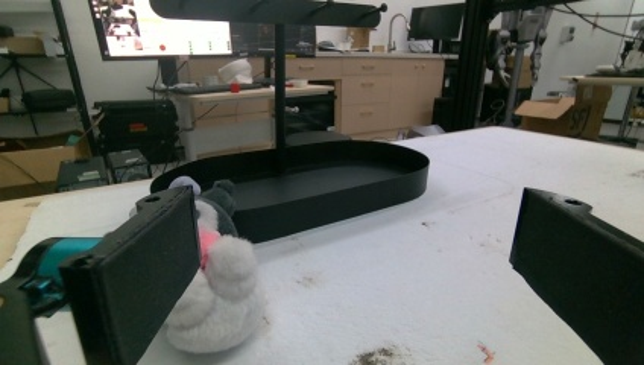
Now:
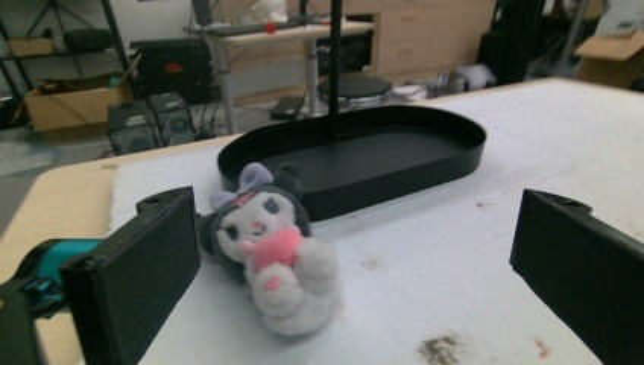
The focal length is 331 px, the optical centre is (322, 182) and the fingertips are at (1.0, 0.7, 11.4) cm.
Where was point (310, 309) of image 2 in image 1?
[221, 316]
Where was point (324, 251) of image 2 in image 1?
[239, 248]
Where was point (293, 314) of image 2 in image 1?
[200, 321]
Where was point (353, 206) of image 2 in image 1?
[293, 228]
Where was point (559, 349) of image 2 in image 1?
[503, 352]
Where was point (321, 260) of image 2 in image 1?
[234, 257]
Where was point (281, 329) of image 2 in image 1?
[185, 343]
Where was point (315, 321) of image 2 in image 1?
[227, 331]
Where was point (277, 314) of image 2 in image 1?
[178, 321]
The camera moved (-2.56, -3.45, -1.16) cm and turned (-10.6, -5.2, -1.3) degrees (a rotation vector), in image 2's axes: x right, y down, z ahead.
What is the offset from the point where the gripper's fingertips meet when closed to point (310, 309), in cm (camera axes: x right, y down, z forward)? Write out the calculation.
Same point in image 1: (221, 316)
Lens distortion: small
Without the rotation = (221, 316) rotated by (10.6, 5.2, 1.3) degrees = (255, 245)
Parallax in y = 245 - 309 = -64 px
Pixels from centre = 245 - 182 = 63 px
Depth = (focal length * move down - pixels from centre * move ahead) / parallax = (331 * (-3.45) - 63 * (-1.16)) / (-64) = (-1141.95 - (-73.08)) / (-64) = -1068.87 / (-64) = 16.7 cm
Right of the camera = (x - centre x) * depth / focal length = (310 - 322) * 16.7 / 331 = -0.6 cm
Down from the camera = (y - centre y) * depth / focal length = (309 - 182) * 16.7 / 331 = 6.4 cm
From the fingertips = (right, down, depth) - fingertips = (-0.6, 6.4, 16.7) - (1.0, 0.7, 11.4) = (-1.6, 5.7, 5.3) cm
Is that point where the fingertips would close? no
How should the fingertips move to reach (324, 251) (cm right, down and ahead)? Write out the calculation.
Same point in image 1: (239, 248)
Lens distortion: small
Without the rotation = (239, 248) rotated by (10.6, 5.2, 1.3) degrees = (271, 184)
Parallax in y = 184 - 251 = -67 px
Pixels from centre = 184 - 182 = 2 px
Depth = (focal length * move down - pixels from centre * move ahead) / parallax = (331 * (-3.45) - 2 * (-1.16)) / (-67) = (-1141.95 - (-2.32)) / (-67) = -1139.63 / (-67) = 17.0 cm
Right of the camera = (x - centre x) * depth / focal length = (324 - 322) * 17.0 / 331 = 0.1 cm
Down from the camera = (y - centre y) * depth / focal length = (251 - 182) * 17.0 / 331 = 3.5 cm
From the fingertips = (right, down, depth) - fingertips = (0.1, 3.5, 17.0) - (1.0, 0.7, 11.4) = (-0.9, 2.8, 5.6) cm
Is that point where the fingertips would close? no
